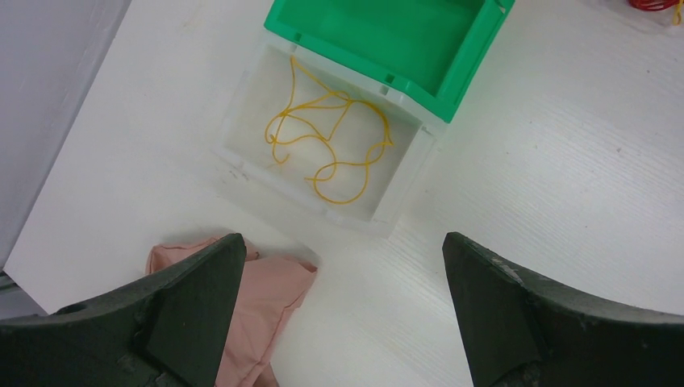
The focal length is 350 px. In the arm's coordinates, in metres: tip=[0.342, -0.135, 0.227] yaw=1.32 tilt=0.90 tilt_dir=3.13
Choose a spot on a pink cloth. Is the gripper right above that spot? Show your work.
Pink cloth: at (278, 277)
Where the gripper would land: (401, 211)
Error right in the image ~ -0.121 m
Error up in the image ~ -0.067 m
Image right, in the arm's axes = (cos(yaw), sin(yaw)) = (cos(1.32), sin(1.32)) = (0.248, 0.969)
Image up, in the arm's axes = (-sin(yaw), cos(yaw)) = (-0.969, 0.248)
Move = error right * image right + error up * image up = -0.121 * (0.248, 0.969) + (-0.067) * (-0.969, 0.248) = (0.035, -0.134) m
Target = tip + move = (0.342, -0.135) + (0.035, -0.134) = (0.377, -0.269) m
Length of the move = sqrt(0.035**2 + (-0.134)**2) = 0.138 m
Lined up (within 0.02 m)? 0.138 >= 0.02, so no
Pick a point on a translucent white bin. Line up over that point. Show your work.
Translucent white bin: at (240, 143)
Where the gripper would land: (401, 211)
Error right in the image ~ -0.156 m
Error up in the image ~ 0.067 m
Image right, in the arm's axes = (cos(yaw), sin(yaw)) = (cos(1.32), sin(1.32)) = (0.248, 0.969)
Image up, in the arm's axes = (-sin(yaw), cos(yaw)) = (-0.969, 0.248)
Move = error right * image right + error up * image up = -0.156 * (0.248, 0.969) + 0.067 * (-0.969, 0.248) = (-0.104, -0.135) m
Target = tip + move = (0.342, -0.135) + (-0.104, -0.135) = (0.238, -0.270) m
Length of the move = sqrt((-0.104)**2 + (-0.135)**2) = 0.170 m
Lined up to begin with (within 0.02 m)? 0.170 >= 0.02, so no
